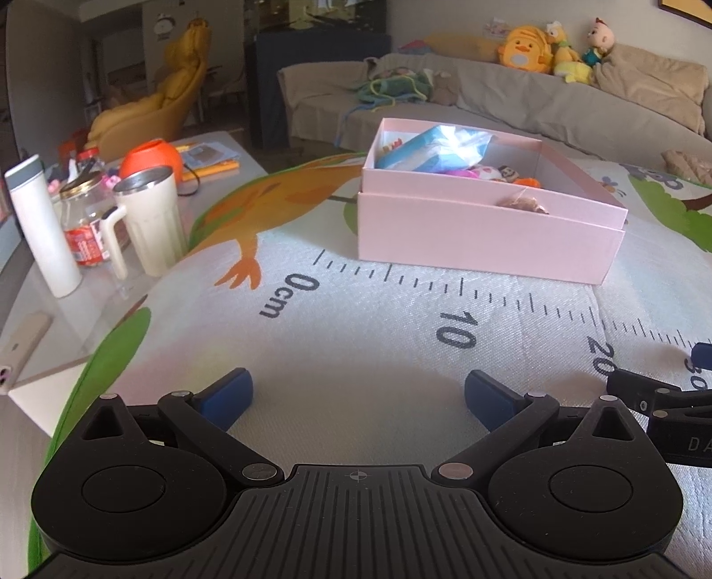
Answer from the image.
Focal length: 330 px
1. Along the viewing direction, how far away is the cream mug at pixel [151, 222]?
35.1 centimetres
2. Along the viewing direction, how far away is the blue-white tissue pack at pixel [440, 147]?
23.7 centimetres
3. Along the viewing direction, how far away is the pink box at pixel [484, 235]?
20.5 centimetres
4. Along the viewing direction, how far away is the play mat at pixel [356, 329]?
18.4 centimetres
5. Along the viewing direction, how far away is point [393, 154]?
26.1 centimetres
6. Along the viewing direction, how far away is point [189, 325]?
18.0 centimetres
